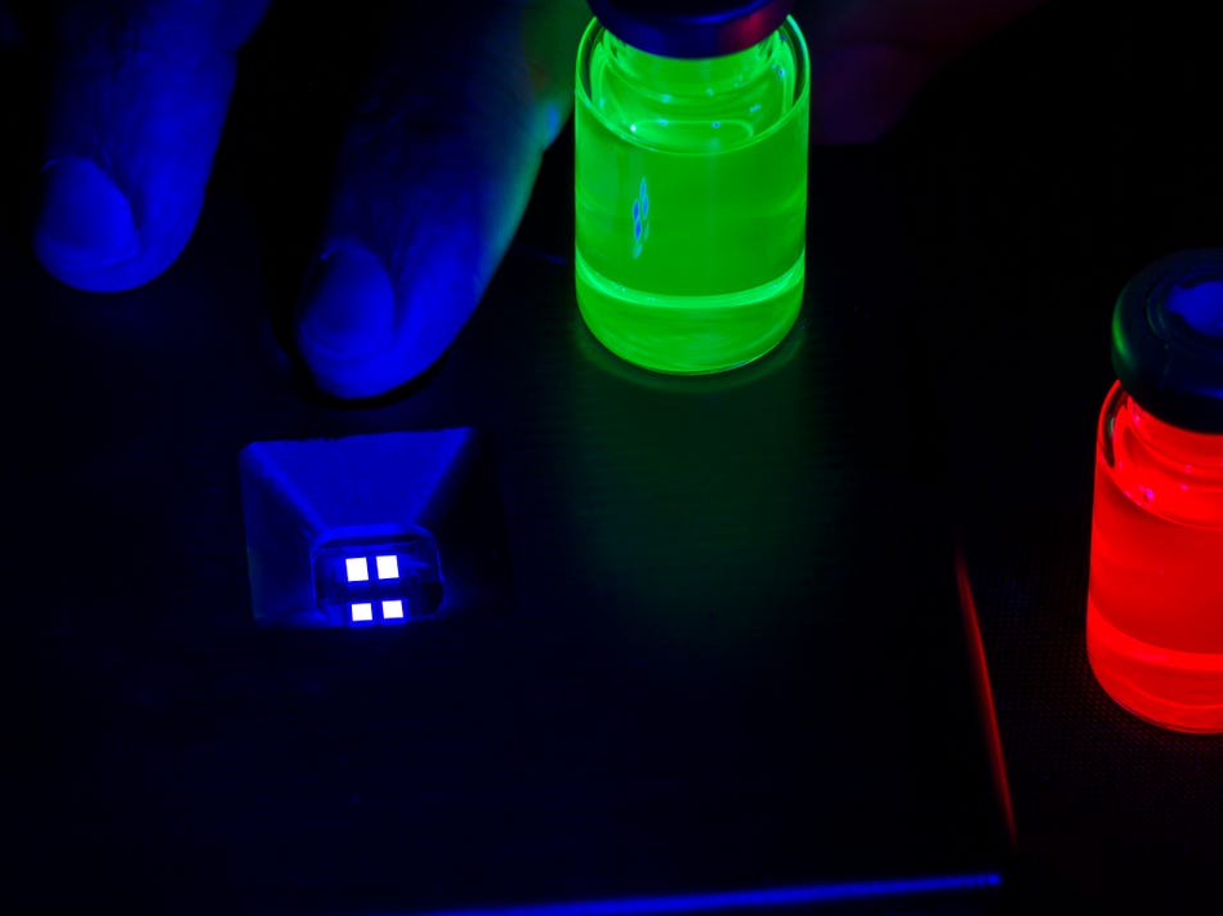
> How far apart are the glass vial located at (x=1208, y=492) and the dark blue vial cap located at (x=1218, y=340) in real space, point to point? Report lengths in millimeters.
About 21 mm.
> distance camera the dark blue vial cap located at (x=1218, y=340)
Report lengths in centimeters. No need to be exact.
Close to 28 cm.
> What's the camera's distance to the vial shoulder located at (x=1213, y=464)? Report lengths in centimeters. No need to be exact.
Depth: 30 cm.
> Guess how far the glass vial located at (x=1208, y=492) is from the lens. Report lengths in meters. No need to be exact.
I'd say 0.30 m.
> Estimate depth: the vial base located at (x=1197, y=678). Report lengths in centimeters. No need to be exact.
It's roughly 31 cm from the lens.
